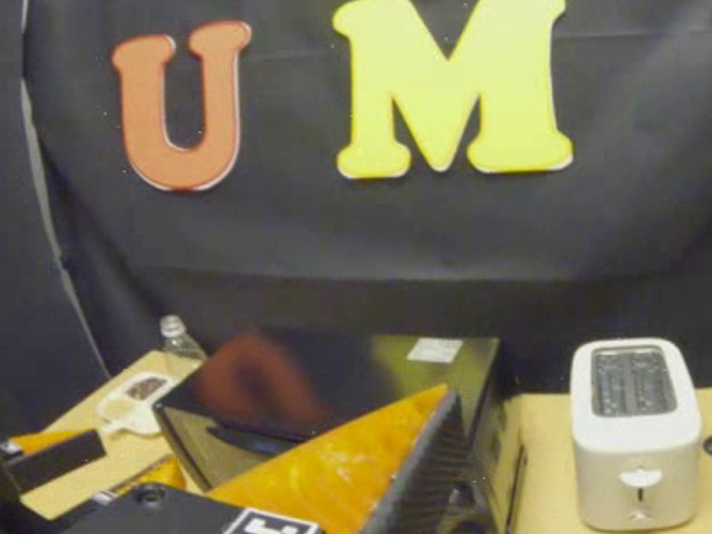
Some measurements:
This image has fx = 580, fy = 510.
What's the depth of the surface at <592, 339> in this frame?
Its depth is about 801 mm.
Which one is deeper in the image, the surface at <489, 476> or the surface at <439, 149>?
The surface at <439, 149> is deeper.
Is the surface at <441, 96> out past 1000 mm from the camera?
nope
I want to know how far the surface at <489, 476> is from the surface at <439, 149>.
I get 529 mm.
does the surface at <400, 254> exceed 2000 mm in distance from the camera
nope
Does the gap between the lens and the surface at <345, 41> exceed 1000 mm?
nope
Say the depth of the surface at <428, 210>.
It's 845 mm away.
